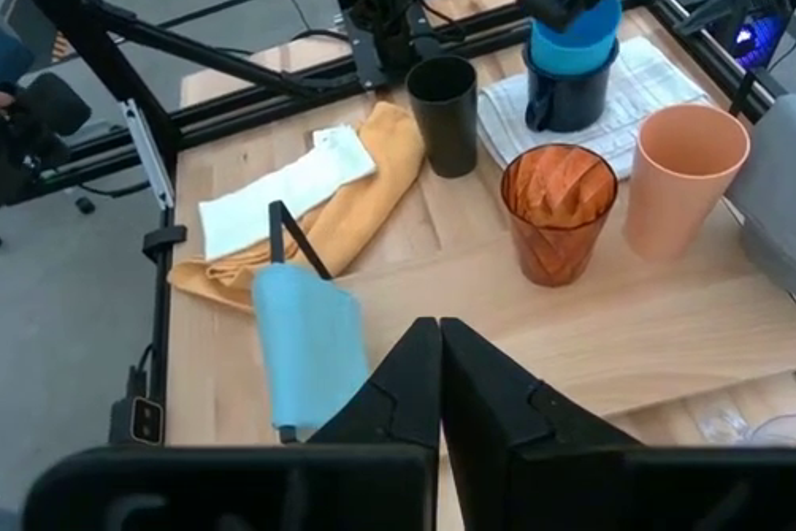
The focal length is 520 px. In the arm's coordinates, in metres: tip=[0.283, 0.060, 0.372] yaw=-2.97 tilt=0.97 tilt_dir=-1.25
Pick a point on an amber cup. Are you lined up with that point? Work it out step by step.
Amber cup: pixel (560, 183)
Where the gripper would land if lowered vertically: (506, 520)
Error right in the picture ~ 0.080 m
Error up in the picture ~ 0.254 m
Picture right, in the arm's axes = (cos(yaw), sin(yaw)) = (cos(-2.97), sin(-2.97)) = (-0.985, -0.171)
Picture up, in the arm's axes = (-sin(yaw), cos(yaw)) = (0.171, -0.985)
Move = error right * picture right + error up * picture up = 0.080 * (-0.985, -0.171) + 0.254 * (0.171, -0.985) = (-0.035, -0.264) m
New position = tip + move = (0.283, 0.060) + (-0.035, -0.264) = (0.248, -0.204) m
Distance to move = sqrt((-0.035)**2 + (-0.264)**2) = 0.266 m
Lined up (within 0.02 m)? 0.266 >= 0.02, so no
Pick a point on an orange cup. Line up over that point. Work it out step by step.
Orange cup: pixel (693, 140)
Where the gripper would land if lowered vertically: (506, 520)
Error right in the picture ~ 0.185 m
Error up in the picture ~ 0.261 m
Picture right, in the arm's axes = (cos(yaw), sin(yaw)) = (cos(-2.97), sin(-2.97)) = (-0.985, -0.171)
Picture up, in the arm's axes = (-sin(yaw), cos(yaw)) = (0.171, -0.985)
Move = error right * picture right + error up * picture up = 0.185 * (-0.985, -0.171) + 0.261 * (0.171, -0.985) = (-0.138, -0.289) m
New position = tip + move = (0.283, 0.060) + (-0.138, -0.289) = (0.145, -0.229) m
Distance to move = sqrt((-0.138)**2 + (-0.289)**2) = 0.320 m
Lined up before moving (within 0.02 m)? 0.320 >= 0.02, so no
